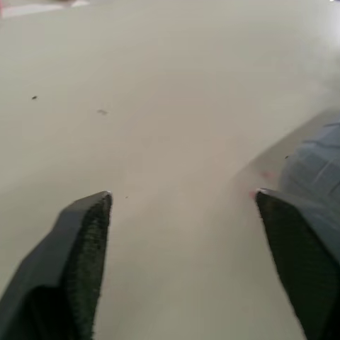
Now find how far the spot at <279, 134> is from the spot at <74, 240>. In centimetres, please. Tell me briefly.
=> About 27.9 cm, straight-line.
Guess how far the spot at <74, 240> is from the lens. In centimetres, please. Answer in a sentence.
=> That's 6.4 cm.
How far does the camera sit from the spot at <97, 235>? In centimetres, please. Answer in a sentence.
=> I'd say 8.2 cm.
